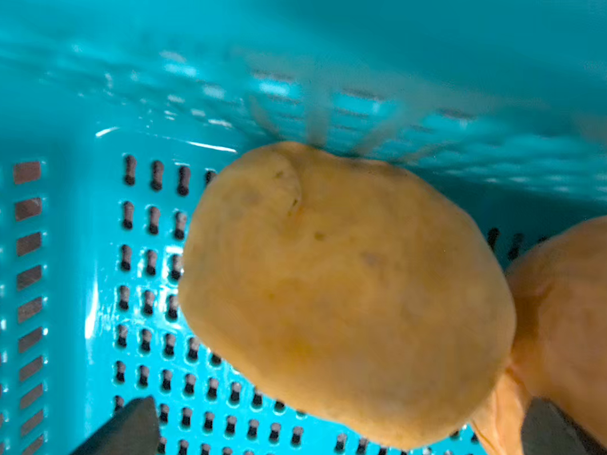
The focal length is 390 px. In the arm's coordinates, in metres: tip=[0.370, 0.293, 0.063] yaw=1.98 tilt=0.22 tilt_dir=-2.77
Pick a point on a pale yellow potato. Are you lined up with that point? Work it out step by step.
Pale yellow potato: pixel (344, 289)
Going straight down, the gripper lands at: (339, 416)
Gap right in the picture ≈ 0.001 m
Gap up in the picture ≈ 0.035 m
Picture right, in the arm's axes = (cos(yaw), sin(yaw)) = (cos(1.98), sin(1.98)) = (-0.398, 0.917)
Picture up, in the arm's axes = (-sin(yaw), cos(yaw)) = (-0.917, -0.398)
Move = gap right × picture right + gap up × picture up = 0.001 × (-0.398, 0.917) + 0.035 × (-0.917, -0.398) = (-0.032, -0.013) m
New position = tip + move = (0.370, 0.293) + (-0.032, -0.013) = (0.338, 0.280) m
Length of the move = √((-0.032)² + (-0.013)²) = 0.035 m
Lined up (within 0.02 m)? 0.035 ≥ 0.02, so no
